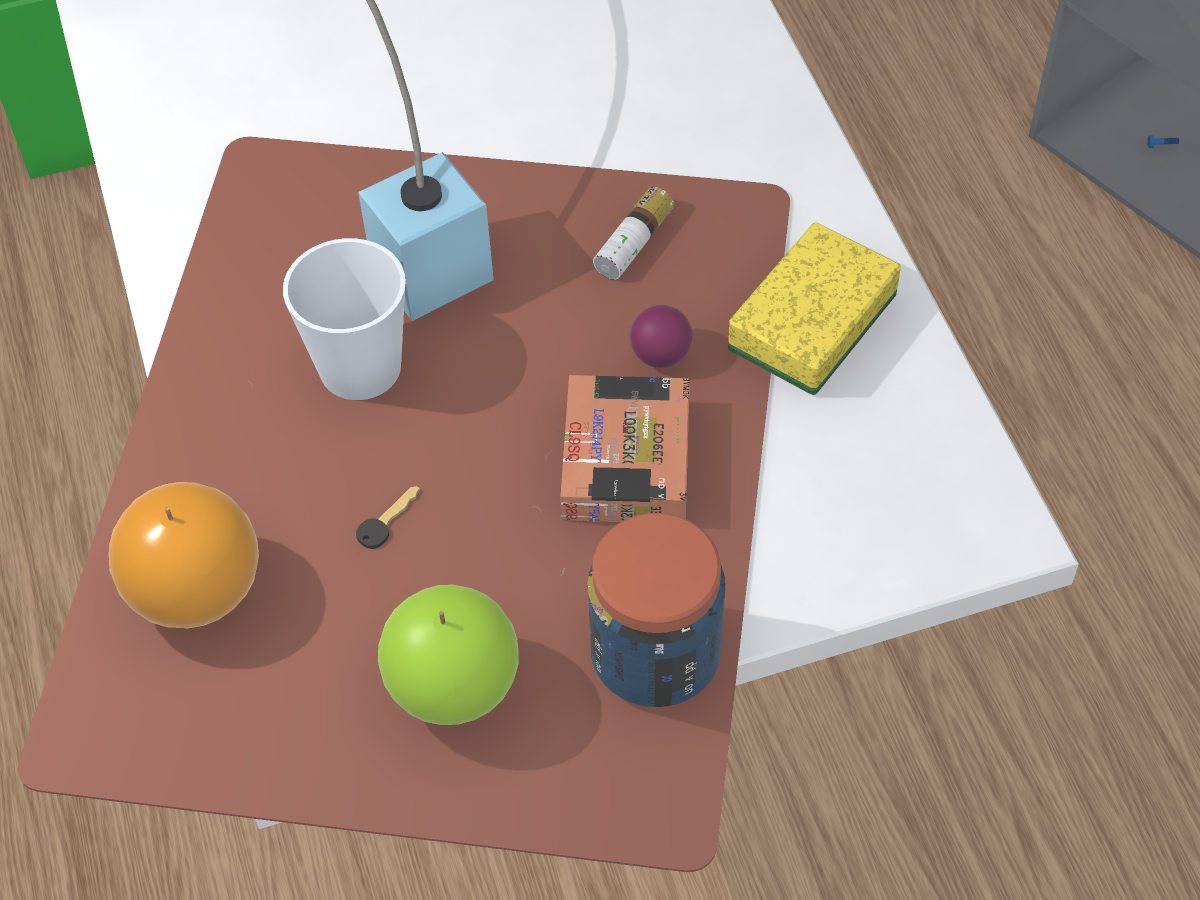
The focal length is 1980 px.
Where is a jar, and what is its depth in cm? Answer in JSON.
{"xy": [656, 609], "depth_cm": 104.1}
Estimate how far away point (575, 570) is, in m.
1.170
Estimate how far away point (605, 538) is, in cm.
106.6
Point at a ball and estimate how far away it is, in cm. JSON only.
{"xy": [661, 336], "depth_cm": 122.4}
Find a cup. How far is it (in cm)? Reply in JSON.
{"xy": [345, 301], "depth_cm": 124.6}
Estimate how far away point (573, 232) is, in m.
1.320
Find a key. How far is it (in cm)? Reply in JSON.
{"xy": [380, 525], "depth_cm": 118.6}
